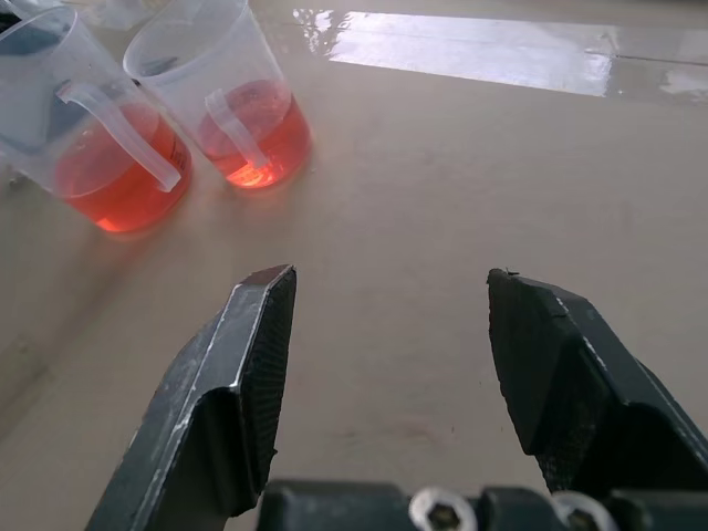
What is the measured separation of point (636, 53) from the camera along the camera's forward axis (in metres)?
0.225

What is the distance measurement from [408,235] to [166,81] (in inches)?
5.53

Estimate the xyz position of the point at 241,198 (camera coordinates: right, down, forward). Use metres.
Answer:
(-0.063, -0.041, 0.261)

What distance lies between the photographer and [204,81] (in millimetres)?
212

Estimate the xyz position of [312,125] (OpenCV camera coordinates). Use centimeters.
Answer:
(-2.2, -8.9, 27.4)

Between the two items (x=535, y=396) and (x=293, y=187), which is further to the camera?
(x=293, y=187)

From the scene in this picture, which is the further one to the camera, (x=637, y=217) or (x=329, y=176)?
(x=329, y=176)

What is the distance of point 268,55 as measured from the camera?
22.8cm

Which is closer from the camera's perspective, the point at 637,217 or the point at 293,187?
the point at 637,217

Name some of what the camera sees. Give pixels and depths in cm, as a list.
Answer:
- cups [134,133]: 24.5 cm

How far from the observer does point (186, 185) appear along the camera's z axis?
28.3 cm

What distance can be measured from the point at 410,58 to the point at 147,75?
15.7cm

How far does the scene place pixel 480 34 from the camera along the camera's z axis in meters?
0.268

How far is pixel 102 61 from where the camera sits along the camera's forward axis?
0.767ft

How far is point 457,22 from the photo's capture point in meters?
0.281

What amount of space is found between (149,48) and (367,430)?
22.1 cm

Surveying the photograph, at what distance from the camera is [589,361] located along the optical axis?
0.065 meters

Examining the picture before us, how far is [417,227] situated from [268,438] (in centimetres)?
15.0
